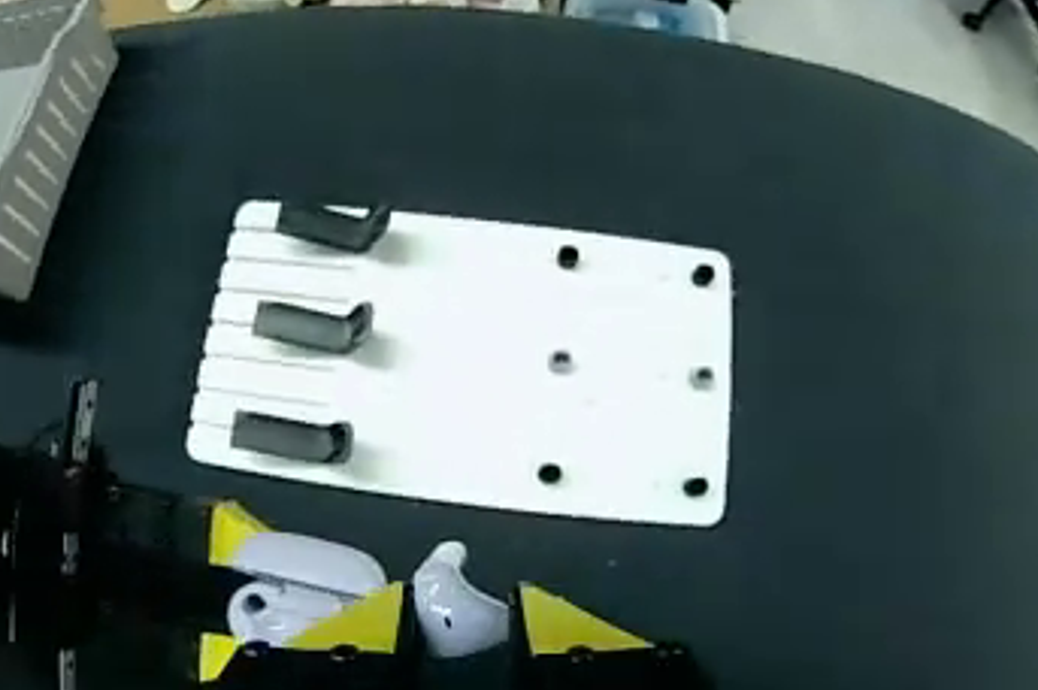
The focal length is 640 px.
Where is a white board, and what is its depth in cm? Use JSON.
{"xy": [522, 382], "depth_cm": 34.1}
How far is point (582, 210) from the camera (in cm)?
37.5
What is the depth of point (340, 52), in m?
0.41
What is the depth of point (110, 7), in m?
0.75
